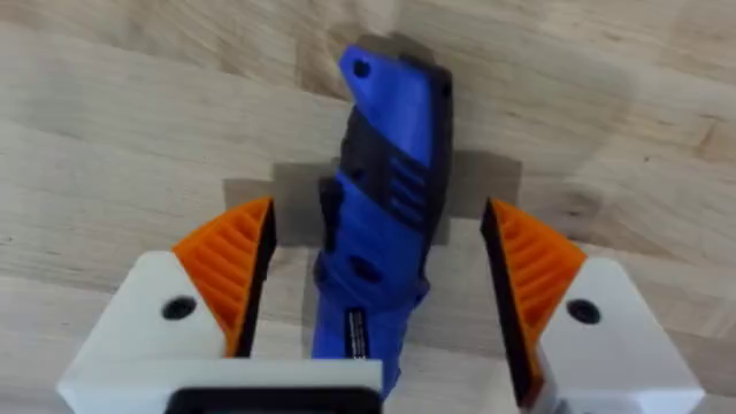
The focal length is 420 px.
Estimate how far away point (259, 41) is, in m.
0.189
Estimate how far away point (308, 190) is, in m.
0.217
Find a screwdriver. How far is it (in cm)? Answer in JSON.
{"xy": [385, 207], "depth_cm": 18.0}
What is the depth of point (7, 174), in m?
0.212
